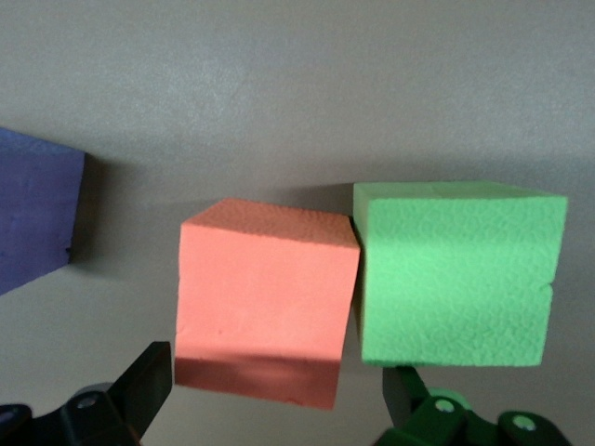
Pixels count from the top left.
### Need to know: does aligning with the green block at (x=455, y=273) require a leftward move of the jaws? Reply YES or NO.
NO

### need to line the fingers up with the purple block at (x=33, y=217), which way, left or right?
Compared with the jaws, the purple block at (x=33, y=217) is off to the left.

